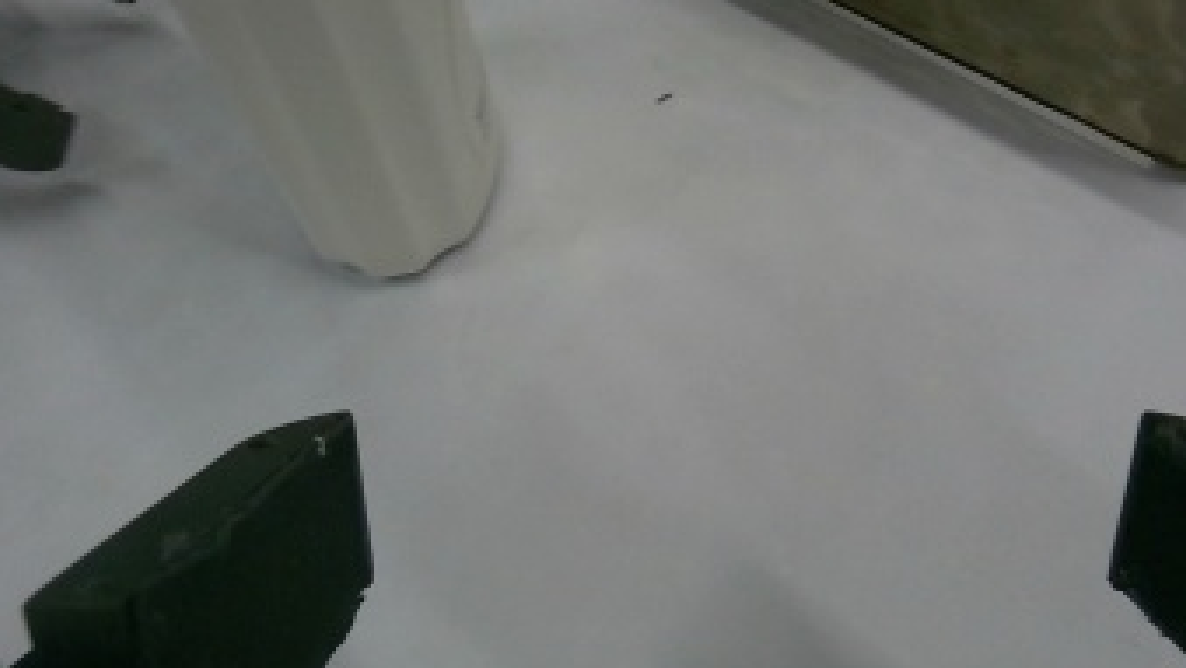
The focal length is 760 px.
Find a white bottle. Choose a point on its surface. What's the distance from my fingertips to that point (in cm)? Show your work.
Where the fingertips would meet: pixel (730, 435), depth ≈ 11.2 cm
White bottle: pixel (344, 57), depth ≈ 14.8 cm
Forward = object depth - fingertip depth = 14.8 - 11.2 = 3.6 cm
Right of the fingertips ≈ -7.2 cm
Down from the fingertips ≈ -7.2 cm
Total distance = √(forward² + right² + down²) = √(3.6² + (-7.2)² + (-7.2)²) = 10.8 cm
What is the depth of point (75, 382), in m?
0.184
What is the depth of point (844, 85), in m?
0.234
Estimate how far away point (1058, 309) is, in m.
0.185
